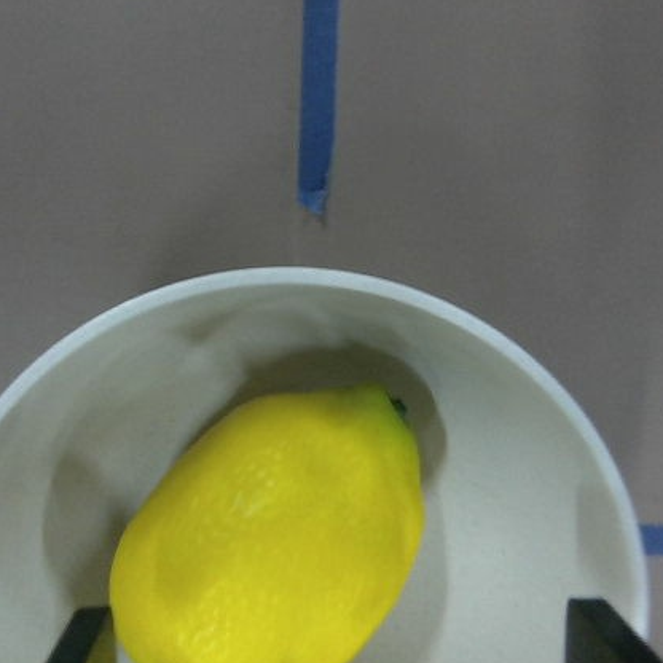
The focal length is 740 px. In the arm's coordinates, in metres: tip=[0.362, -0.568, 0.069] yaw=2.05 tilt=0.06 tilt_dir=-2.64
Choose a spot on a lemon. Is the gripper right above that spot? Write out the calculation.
Lemon: at (265, 558)
Spot straight below the gripper: (335, 619)
Error right in the picture ~ -0.014 m
Error up in the picture ~ 0.014 m
Picture right, in the arm's axes = (cos(yaw), sin(yaw)) = (cos(2.05), sin(2.05)) = (-0.461, 0.887)
Picture up, in the arm's axes = (-sin(yaw), cos(yaw)) = (-0.887, -0.461)
Move = error right * picture right + error up * picture up = -0.014 * (-0.461, 0.887) + 0.014 * (-0.887, -0.461) = (-0.006, -0.019) m
New position = tip + move = (0.362, -0.568) + (-0.006, -0.019) = (0.356, -0.587) m
Distance to move = sqrt((-0.006)**2 + (-0.019)**2) = 0.01992 m
Lined up (within 0.02 m)? 0.01992 < 0.02, so yes
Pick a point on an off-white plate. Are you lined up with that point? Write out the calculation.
Off-white plate: at (529, 520)
Spot straight below the gripper: (335, 619)
Error right in the picture ~ 0.051 m
Error up in the picture ~ 0.013 m
Picture right, in the arm's axes = (cos(yaw), sin(yaw)) = (cos(2.05), sin(2.05)) = (-0.461, 0.887)
Picture up, in the arm's axes = (-sin(yaw), cos(yaw)) = (-0.887, -0.461)
Move = error right * picture right + error up * picture up = 0.051 * (-0.461, 0.887) + 0.013 * (-0.887, -0.461) = (-0.035, 0.039) m
New position = tip + move = (0.362, -0.568) + (-0.035, 0.039) = (0.327, -0.529) m
Distance to move = sqrt((-0.035)**2 + 0.039**2) = 0.052 m
Lined up (within 0.02 m)? 0.052 >= 0.02, so no
